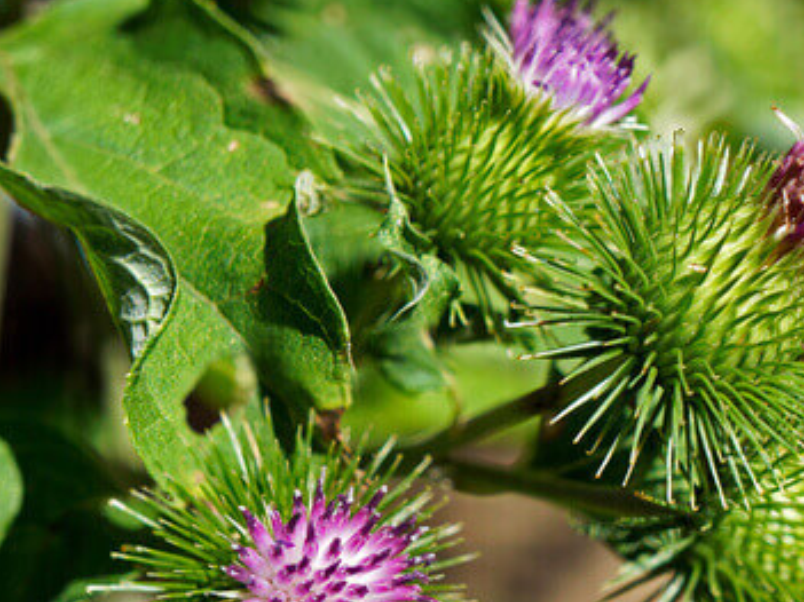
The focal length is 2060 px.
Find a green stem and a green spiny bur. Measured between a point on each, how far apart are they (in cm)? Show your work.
Green stem: pixel (555, 490), depth ~ 17.9 cm
Green spiny bur: pixel (759, 575), depth ~ 18.0 cm
Gap across the image ~ 1.9 cm
Depth gap = 18.0 - 17.9 = 0.1 cm
Straight-line distance = sqrt(gap across the image**2 + depth gap**2) = sqrt(1.9**2 + 0.1**2) = 1.9 cm
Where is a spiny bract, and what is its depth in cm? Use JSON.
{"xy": [287, 598], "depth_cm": 15.8}
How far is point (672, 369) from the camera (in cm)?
17.1
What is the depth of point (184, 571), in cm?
16.1
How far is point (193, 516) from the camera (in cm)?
16.7
